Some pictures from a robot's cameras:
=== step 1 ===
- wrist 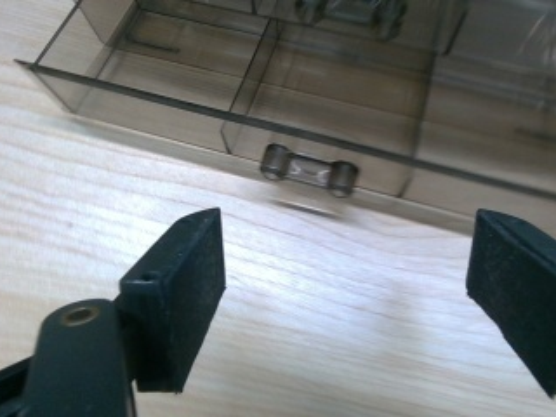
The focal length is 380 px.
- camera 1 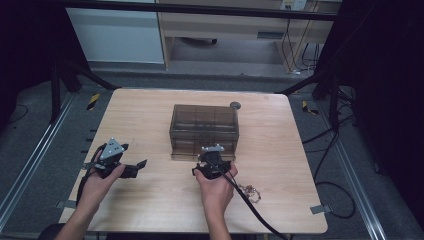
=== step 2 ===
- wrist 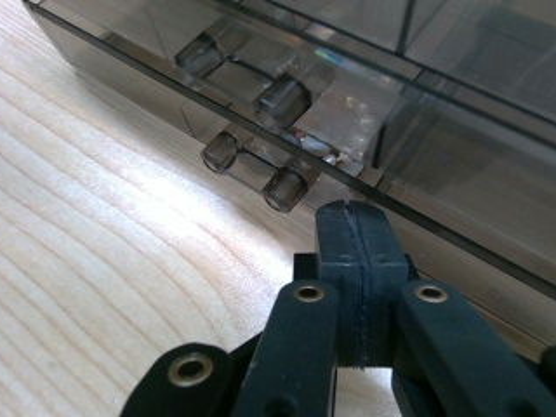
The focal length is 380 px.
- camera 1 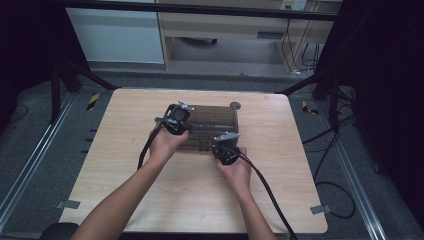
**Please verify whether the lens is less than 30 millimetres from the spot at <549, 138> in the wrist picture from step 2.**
No

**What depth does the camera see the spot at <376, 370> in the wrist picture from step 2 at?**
101 millimetres

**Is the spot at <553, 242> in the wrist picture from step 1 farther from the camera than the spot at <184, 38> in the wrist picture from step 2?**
No

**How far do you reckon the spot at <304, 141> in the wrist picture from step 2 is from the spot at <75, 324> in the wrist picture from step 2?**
93 millimetres

